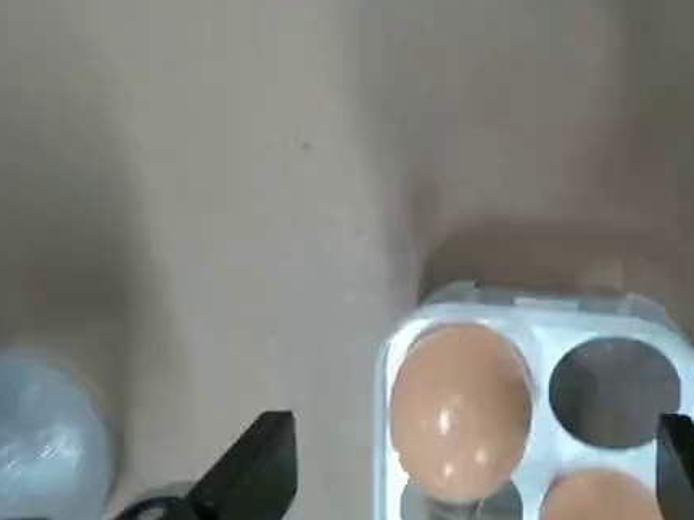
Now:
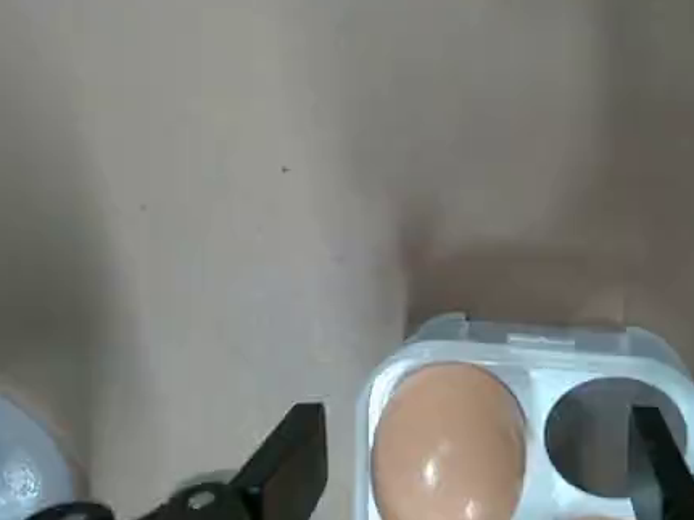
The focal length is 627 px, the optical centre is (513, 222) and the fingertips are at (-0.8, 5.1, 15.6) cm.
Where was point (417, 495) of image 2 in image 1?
[432, 442]
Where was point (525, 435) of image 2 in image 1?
[531, 390]
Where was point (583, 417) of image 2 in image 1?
[585, 376]
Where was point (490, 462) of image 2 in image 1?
[498, 414]
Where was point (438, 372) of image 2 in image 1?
[450, 333]
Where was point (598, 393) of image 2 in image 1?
[598, 351]
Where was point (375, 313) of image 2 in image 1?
[391, 280]
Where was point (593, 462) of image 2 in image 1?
[594, 416]
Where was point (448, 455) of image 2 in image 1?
[459, 407]
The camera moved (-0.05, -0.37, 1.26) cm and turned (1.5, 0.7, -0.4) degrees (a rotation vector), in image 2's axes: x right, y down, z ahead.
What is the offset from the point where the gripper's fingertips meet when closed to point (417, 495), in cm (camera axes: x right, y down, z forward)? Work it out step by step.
Same point in image 1: (432, 442)
Lens distortion: small
With the camera's turn undone = (432, 442) rotated by (-1.5, -0.7, 0.4) degrees = (422, 460)
Parallax in y = 460 - 495 = -35 px
Pixels from centre = 460 - 222 = 238 px
Depth = (focal length · move down - pixels from centre · move ahead) / parallax = (627 · (-0.37) - 238 · 1.26) / (-35) = (-231.99 - 299.88) / (-35) = -531.87 / (-35) = 15.2 cm
Right of the camera = (x - centre x) · depth / focal length = (417 - 513) · 15.2 / 627 = -2.3 cm
Down from the camera = (y - centre y) · depth / focal length = (495 - 222) · 15.2 / 627 = 6.6 cm
Offset = (right, down, depth) - fingertips = (-2.3, 6.6, 15.2) - (-0.8, 5.1, 15.6) = (-1.5, 1.5, -0.4) cm
Between the fingers? maybe
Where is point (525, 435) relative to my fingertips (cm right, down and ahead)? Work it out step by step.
Same point in image 1: (531, 390)
Lens distortion: small
With the camera's turn undone = (531, 390) rotated by (-1.5, -0.7, 0.4) degrees = (522, 408)
Parallax in y = 408 - 435 = -27 px
Pixels from centre = 408 - 222 = 186 px
Depth = (focal length · move down - pixels from centre · move ahead) / parallax = (627 · (-0.37) - 186 · 1.26) / (-27) = (-231.99 - 234.36) / (-27) = -466.35 / (-27) = 17.3 cm
Right of the camera = (x - centre x) · depth / focal length = (525 - 513) · 17.3 / 627 = 0.3 cm
Down from the camera = (y - centre y) · depth / focal length = (435 - 222) · 17.3 / 627 = 5.9 cm
Offset = (right, down, depth) - fingertips = (0.3, 5.9, 17.3) - (-0.8, 5.1, 15.6) = (1.1, 0.8, 1.7) cm
Between the fingers? no
